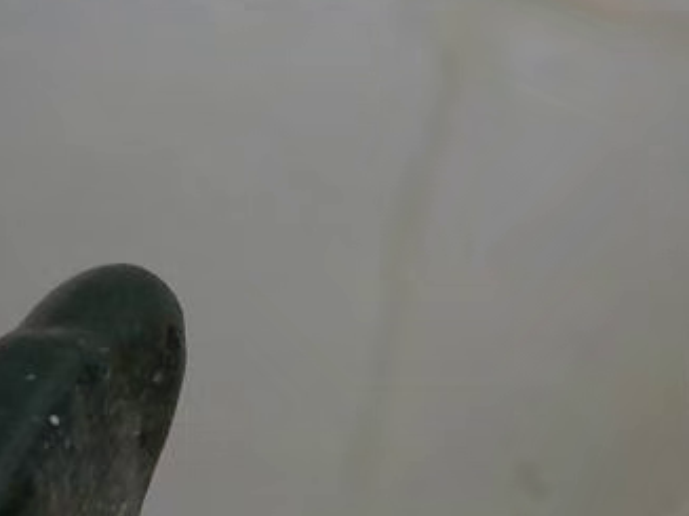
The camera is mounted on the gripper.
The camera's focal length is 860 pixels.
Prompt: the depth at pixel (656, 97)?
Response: ~46.6 centimetres

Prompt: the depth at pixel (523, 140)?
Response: ~47.6 centimetres

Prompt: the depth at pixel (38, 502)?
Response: ~6.4 centimetres

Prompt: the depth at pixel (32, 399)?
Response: ~6.9 centimetres

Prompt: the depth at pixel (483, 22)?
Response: ~43.7 centimetres

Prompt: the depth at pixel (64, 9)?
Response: ~42.1 centimetres

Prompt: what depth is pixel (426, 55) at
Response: ~44.5 centimetres

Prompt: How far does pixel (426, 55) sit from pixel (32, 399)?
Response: ~40.0 centimetres

